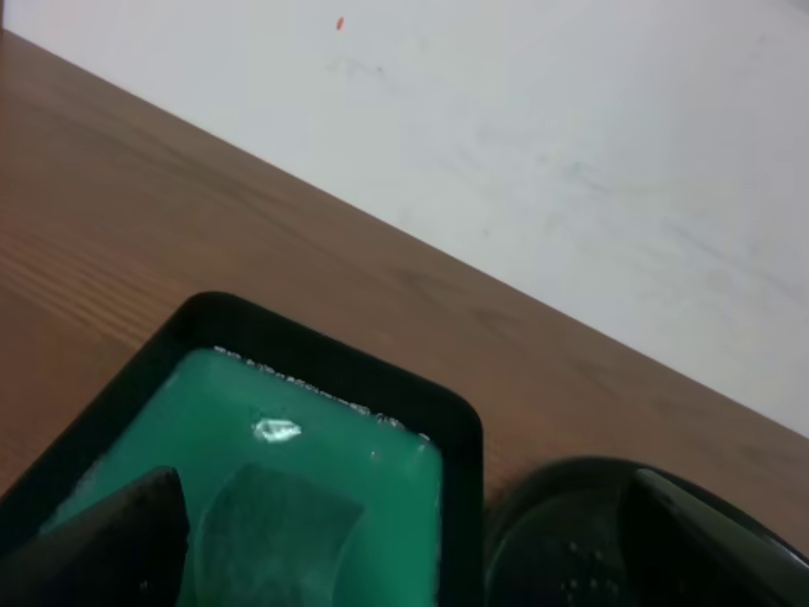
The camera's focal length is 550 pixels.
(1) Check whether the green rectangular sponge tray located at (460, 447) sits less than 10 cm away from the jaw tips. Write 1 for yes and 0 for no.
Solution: 0
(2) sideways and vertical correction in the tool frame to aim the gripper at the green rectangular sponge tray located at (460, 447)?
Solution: right by 3.6 cm, down by 15.3 cm
